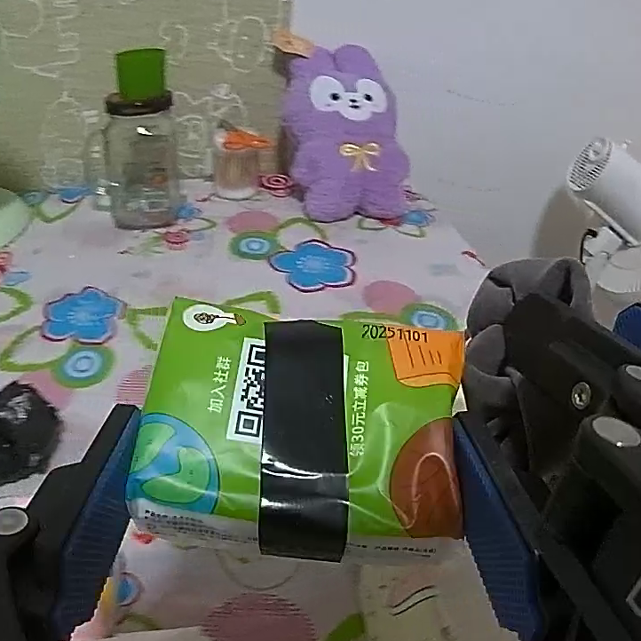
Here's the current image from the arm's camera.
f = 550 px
<question>If the green tissue pack were turned to face the green lid, would it be facing to the left or right in the photo?</question>
<answer>left</answer>
<question>If the green lid is towed to the left on screen, is it being pulled toward the purple plush rabbit?</question>
<answer>no</answer>
<question>Scrolling through this picture from its lower end, which of the green tissue pack or the purple plush rabbit do you come across first?</question>
<answer>the green tissue pack</answer>
